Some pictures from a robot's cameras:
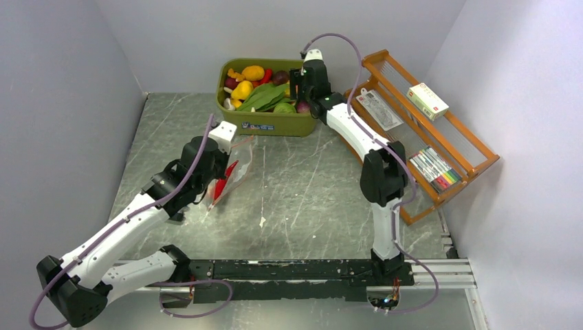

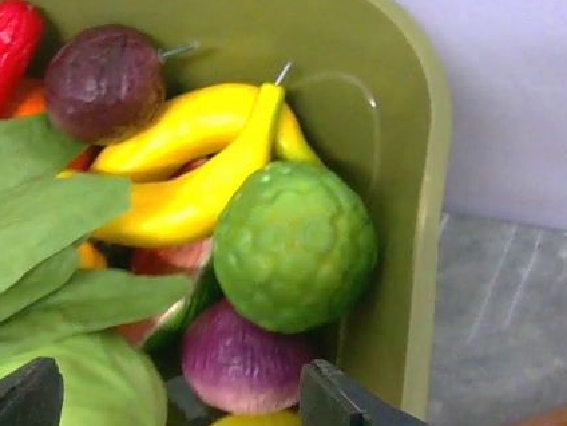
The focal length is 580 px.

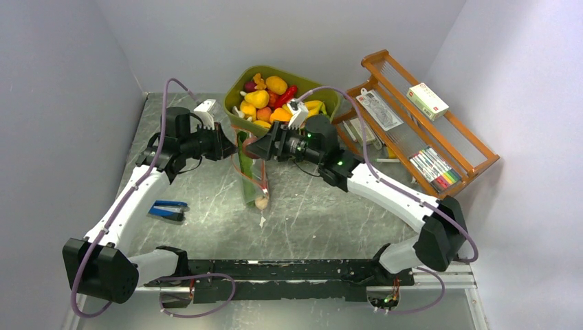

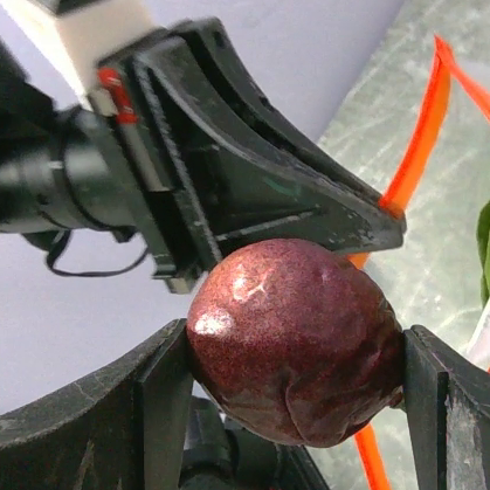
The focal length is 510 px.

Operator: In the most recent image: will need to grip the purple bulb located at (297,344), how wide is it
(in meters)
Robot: approx. 0.055 meters
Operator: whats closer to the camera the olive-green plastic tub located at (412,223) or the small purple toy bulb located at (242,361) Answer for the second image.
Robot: the olive-green plastic tub
